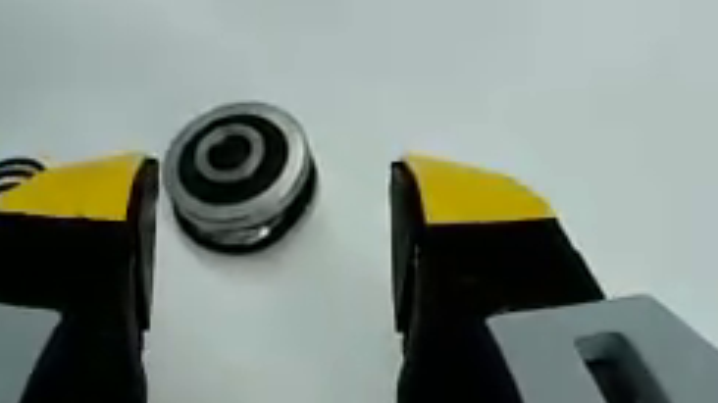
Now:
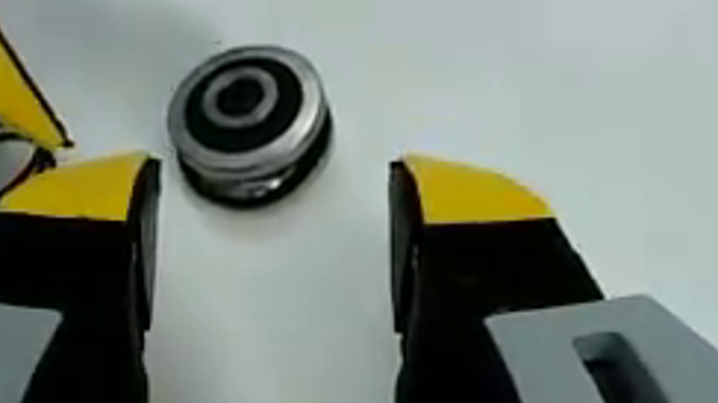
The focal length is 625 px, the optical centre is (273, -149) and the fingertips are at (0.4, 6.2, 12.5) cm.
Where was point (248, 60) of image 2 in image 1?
[236, 117]
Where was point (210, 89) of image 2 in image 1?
[201, 146]
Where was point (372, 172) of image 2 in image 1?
[356, 211]
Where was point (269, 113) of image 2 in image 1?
[256, 167]
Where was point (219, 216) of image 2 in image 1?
[213, 260]
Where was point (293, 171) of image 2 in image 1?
[281, 219]
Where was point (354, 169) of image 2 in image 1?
[338, 218]
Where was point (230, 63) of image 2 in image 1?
[219, 120]
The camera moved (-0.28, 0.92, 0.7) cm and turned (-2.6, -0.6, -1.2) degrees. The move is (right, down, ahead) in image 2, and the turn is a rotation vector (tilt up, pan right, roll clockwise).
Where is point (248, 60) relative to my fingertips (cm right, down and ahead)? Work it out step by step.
Match in image 1: (236, 117)
Lens distortion: too large to triangulate
Depth by eye ≈ 16.4 cm
Right of the camera ≈ -0.7 cm
Down from the camera ≈ 5.7 cm
Offset = (right, down, depth) - fingertips = (-0.7, 5.7, 16.4) - (0.4, 6.2, 12.5) = (-1.1, -0.5, 3.9) cm
Between the fingers? no
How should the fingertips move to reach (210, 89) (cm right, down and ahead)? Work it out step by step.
Match in image 1: (201, 146)
Lens distortion: too large to triangulate
Depth by eye ≈ 15.6 cm
Right of the camera ≈ -1.7 cm
Down from the camera ≈ 6.3 cm
Offset = (right, down, depth) - fingertips = (-1.7, 6.3, 15.6) - (0.4, 6.2, 12.5) = (-2.1, 0.1, 3.1) cm
Between the fingers? no
